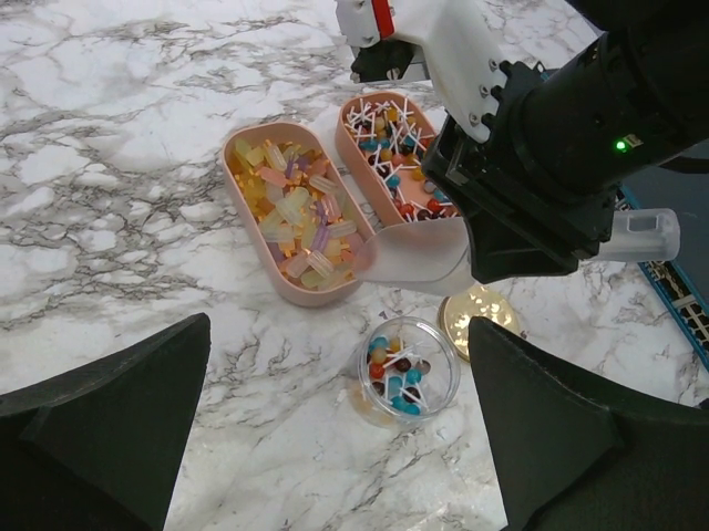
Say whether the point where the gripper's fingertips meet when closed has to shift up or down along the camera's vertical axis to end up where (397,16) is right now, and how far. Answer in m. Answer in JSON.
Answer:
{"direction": "up", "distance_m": 0.123}

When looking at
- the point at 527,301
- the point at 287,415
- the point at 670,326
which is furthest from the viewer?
the point at 670,326

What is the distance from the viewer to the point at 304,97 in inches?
20.62

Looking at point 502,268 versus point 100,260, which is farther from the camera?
point 100,260

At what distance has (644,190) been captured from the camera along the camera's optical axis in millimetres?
532

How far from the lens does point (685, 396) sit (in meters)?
0.469

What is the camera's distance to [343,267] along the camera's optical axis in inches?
16.16

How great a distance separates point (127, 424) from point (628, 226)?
0.260m

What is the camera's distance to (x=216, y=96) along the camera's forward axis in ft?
1.614

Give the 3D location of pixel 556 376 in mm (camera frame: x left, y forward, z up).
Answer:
(-42, 91, -22)

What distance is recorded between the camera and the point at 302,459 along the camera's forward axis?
353mm

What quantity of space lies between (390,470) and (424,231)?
0.204m

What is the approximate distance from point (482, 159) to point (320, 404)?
10.33 inches

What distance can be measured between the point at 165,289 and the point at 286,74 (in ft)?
1.015

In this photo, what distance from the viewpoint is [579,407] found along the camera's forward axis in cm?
7.6

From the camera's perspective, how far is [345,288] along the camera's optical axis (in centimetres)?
38.5

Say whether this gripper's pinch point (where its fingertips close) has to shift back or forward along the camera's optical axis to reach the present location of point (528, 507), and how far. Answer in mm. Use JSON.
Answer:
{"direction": "back", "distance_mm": 51}

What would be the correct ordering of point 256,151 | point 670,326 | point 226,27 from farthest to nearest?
point 226,27, point 670,326, point 256,151

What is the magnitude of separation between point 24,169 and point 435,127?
448 mm

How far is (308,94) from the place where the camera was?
1.729ft

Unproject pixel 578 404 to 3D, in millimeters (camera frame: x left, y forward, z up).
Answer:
(-39, 76, -24)

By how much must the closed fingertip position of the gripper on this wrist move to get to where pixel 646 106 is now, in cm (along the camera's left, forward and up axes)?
(-11.1, 0.6, 7.8)

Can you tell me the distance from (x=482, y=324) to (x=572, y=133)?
9.8 centimetres

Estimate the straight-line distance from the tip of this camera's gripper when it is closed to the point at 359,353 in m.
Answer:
0.260

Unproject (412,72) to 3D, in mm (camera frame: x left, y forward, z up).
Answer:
(-24, 189, 87)

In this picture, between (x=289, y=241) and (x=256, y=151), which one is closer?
(x=289, y=241)

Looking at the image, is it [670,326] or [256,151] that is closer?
[256,151]
